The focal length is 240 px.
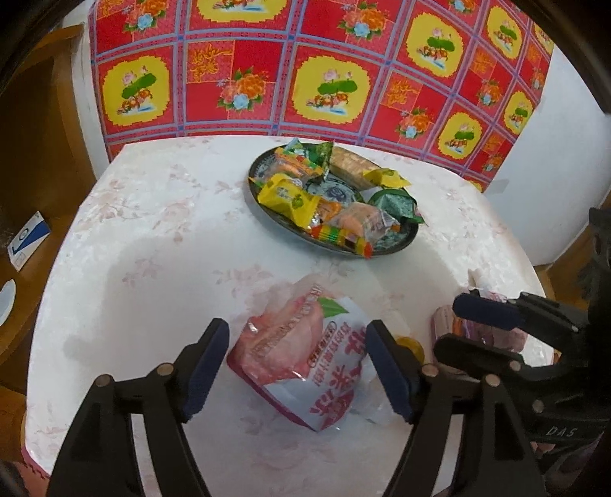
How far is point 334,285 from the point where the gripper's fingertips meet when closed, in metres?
0.053

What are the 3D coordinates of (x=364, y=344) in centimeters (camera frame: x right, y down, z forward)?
(3.6, 4.4, 11.3)

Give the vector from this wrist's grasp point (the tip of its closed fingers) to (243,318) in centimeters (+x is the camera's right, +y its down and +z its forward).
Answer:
(-3.3, 0.2, 1.4)

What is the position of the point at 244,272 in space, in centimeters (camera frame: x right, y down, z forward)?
(-3.7, 0.8, 16.5)

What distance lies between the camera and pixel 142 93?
0.218 metres

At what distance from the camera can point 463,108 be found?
28.8cm

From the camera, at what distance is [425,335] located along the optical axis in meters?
0.158

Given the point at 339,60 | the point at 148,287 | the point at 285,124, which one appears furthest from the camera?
the point at 285,124

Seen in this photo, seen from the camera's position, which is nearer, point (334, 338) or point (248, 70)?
point (334, 338)

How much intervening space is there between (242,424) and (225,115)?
0.364 m

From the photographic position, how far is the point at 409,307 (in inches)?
6.77

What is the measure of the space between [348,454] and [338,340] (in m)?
0.077

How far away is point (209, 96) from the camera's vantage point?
25.6 centimetres

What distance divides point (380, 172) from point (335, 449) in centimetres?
22.8

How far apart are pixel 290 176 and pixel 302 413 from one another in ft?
0.585

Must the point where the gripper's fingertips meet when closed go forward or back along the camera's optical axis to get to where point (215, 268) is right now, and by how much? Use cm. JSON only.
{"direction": "forward", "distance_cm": 3.1}

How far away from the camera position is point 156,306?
13.5 cm

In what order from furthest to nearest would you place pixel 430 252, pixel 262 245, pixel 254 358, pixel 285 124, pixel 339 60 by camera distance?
pixel 285 124 → pixel 339 60 → pixel 430 252 → pixel 262 245 → pixel 254 358

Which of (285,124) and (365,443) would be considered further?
(285,124)

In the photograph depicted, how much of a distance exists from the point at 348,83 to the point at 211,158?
229 millimetres

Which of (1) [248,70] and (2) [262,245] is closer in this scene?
(2) [262,245]

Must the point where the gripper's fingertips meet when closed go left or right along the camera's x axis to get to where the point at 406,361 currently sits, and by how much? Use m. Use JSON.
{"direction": "right", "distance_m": 0.043}

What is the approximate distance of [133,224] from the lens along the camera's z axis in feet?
0.556

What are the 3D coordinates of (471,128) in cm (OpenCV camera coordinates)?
(36.3, -27.2, 32.2)

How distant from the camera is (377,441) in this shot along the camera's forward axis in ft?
0.351

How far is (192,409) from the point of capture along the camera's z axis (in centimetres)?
6.4

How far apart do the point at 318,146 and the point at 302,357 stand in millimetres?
203
